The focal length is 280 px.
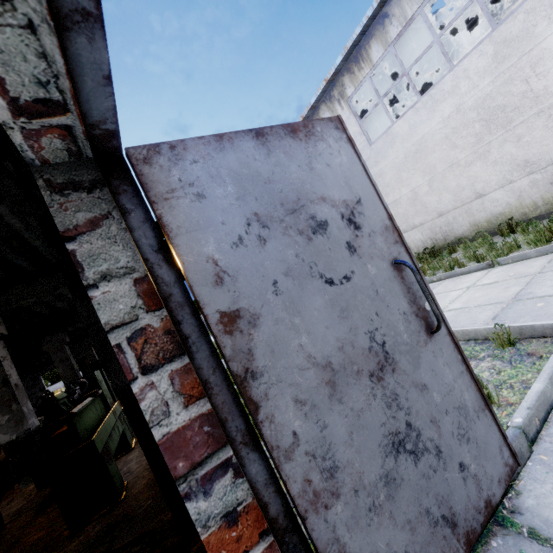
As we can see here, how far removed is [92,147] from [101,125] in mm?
108

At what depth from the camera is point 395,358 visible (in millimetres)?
1330

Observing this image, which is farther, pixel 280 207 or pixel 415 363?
pixel 415 363

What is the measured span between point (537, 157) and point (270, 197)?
30.8 feet

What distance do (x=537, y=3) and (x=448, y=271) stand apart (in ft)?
20.6

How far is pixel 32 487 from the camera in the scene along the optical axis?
571 cm

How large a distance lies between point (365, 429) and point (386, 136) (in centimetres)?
1132

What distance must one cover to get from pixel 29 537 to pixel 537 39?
13064 mm

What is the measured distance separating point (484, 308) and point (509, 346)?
4.32 feet

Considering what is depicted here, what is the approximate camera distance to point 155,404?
37.4 inches

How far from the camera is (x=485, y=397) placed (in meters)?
1.50

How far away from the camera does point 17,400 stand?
6.27 meters

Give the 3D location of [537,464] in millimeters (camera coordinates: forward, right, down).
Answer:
(1558, 1472, 1059)

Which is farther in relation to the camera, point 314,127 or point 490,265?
point 490,265

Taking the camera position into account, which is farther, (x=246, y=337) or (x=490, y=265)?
(x=490, y=265)

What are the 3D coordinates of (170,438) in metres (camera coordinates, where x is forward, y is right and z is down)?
(0.94, -0.36, 0.55)

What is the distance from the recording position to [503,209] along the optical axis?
816 cm

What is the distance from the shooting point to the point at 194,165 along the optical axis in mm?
1148

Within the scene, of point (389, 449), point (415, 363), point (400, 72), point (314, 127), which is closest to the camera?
point (389, 449)

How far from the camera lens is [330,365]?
1.18 metres

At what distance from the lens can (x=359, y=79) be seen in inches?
402

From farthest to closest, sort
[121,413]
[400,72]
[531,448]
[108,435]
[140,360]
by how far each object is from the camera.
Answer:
[400,72] → [121,413] → [108,435] → [531,448] → [140,360]

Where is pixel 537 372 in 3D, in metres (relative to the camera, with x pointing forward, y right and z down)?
(2.23, 2.11, 0.78)
